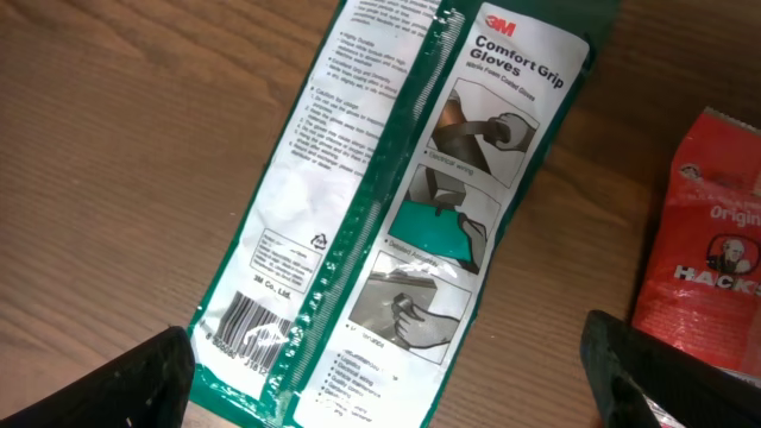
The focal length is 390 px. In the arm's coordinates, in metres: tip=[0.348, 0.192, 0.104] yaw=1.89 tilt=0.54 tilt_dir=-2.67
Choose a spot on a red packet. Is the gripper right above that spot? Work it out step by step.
Red packet: at (714, 238)
Going straight down, the gripper lands at: (394, 304)
Error right in the image ~ 0.137 m
Error up in the image ~ 0.032 m
Image right, in the arm's axes = (cos(yaw), sin(yaw)) = (cos(1.89), sin(1.89)) = (-0.314, 0.949)
Image up, in the arm's axes = (-sin(yaw), cos(yaw)) = (-0.949, -0.314)
Move = error right * image right + error up * image up = 0.137 * (-0.314, 0.949) + 0.032 * (-0.949, -0.314) = (-0.073, 0.120) m
Goal = tip + move = (0.348, 0.192) + (-0.073, 0.120) = (0.275, 0.312) m
Distance to move = sqrt((-0.073)**2 + 0.120**2) = 0.140 m
Lined up (within 0.02 m)? 0.140 >= 0.02, so no
